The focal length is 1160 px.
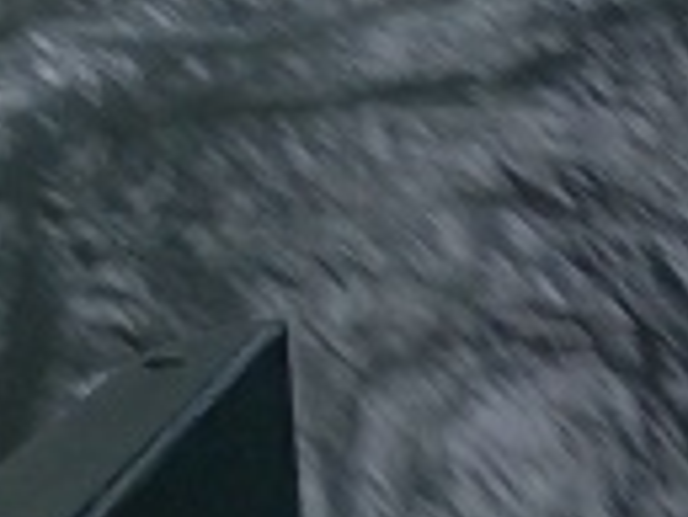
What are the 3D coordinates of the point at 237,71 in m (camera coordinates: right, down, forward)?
(-0.015, -0.029, 0.193)

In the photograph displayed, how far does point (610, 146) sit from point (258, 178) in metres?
0.053

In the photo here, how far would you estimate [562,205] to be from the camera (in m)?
0.167

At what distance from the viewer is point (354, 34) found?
192 mm

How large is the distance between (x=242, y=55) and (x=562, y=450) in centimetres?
8.5

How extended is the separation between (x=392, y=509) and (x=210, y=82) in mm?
77

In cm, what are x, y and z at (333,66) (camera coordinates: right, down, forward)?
(-0.1, -3.0, 19.0)

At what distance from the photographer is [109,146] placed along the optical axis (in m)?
0.192

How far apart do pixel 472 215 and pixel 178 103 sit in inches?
2.02

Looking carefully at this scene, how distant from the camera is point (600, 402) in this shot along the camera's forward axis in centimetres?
15.2

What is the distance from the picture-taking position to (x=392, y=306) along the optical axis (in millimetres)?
167

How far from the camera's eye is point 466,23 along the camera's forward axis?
0.617 ft

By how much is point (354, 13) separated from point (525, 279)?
5.7 centimetres

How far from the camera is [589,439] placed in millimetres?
149

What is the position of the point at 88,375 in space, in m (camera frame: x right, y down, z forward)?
(-0.034, 0.016, 0.174)

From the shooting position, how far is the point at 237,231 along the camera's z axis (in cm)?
17.9

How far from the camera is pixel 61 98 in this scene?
0.197m
